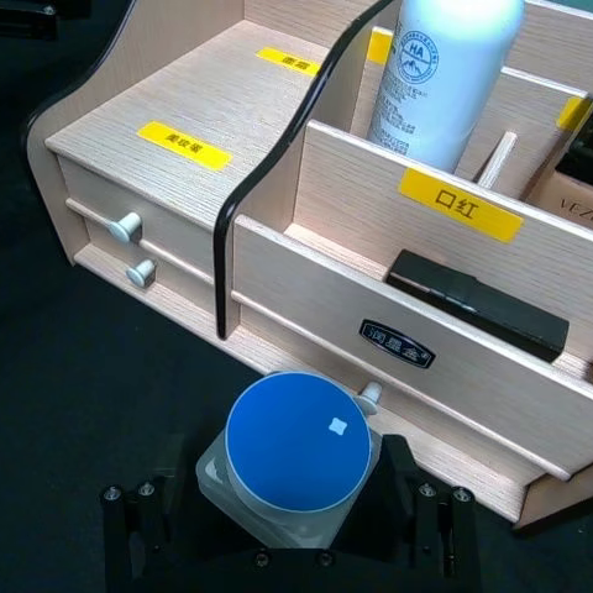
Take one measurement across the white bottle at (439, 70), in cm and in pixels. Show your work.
Actual size ≈ 4.1 cm
Edges: (390, 54), (492, 88)
Apparent size = √((492 − 390)² + (88 − 54)²) = 108 px
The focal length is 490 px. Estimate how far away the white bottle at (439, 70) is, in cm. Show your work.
Distance = focal length × actual size / apparent size = 490 × 4.1 / 108 = 18.6 cm
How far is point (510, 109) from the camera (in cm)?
21.9
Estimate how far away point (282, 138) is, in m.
0.211
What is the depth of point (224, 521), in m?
0.208
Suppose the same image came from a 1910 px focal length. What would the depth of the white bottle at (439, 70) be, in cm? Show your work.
Distance = focal length × actual size / apparent size = 1910 × 4.1 / 108 = 72.5 cm
